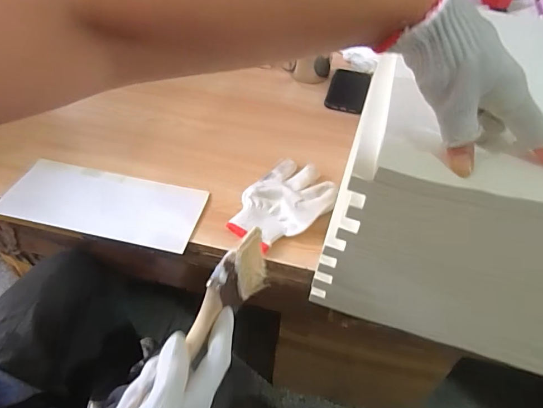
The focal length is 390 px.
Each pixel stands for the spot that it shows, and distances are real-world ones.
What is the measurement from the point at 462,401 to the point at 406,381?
1.270 ft

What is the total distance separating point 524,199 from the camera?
0.27m

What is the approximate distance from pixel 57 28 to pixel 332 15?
154 mm

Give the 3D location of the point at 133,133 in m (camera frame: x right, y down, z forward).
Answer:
(-0.225, -0.115, 0.646)

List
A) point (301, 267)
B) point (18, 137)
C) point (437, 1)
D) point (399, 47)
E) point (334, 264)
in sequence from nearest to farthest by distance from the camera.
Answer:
point (437, 1)
point (399, 47)
point (334, 264)
point (301, 267)
point (18, 137)

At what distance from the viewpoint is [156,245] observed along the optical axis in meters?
0.49

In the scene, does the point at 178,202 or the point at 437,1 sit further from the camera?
the point at 178,202

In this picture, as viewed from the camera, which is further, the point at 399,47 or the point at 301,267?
the point at 301,267

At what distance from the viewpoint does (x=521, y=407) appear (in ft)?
3.55

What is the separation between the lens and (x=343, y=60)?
873 mm

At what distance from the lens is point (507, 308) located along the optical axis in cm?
35.2

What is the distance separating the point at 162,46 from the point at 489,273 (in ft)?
1.02

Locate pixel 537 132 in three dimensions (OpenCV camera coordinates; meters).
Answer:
(0.190, -0.051, 0.272)

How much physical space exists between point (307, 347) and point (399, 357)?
21.2cm

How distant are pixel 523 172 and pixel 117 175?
0.51m

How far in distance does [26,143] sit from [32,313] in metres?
0.26

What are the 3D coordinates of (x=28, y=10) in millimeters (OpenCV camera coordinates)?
(-121, -96, 198)

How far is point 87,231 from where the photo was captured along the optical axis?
0.50 m

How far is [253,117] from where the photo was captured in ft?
2.27

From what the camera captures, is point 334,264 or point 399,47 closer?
point 399,47

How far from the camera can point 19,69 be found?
0.692ft

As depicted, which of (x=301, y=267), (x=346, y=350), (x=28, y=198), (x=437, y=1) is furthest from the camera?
(x=346, y=350)

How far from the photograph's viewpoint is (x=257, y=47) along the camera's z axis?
24.4 cm
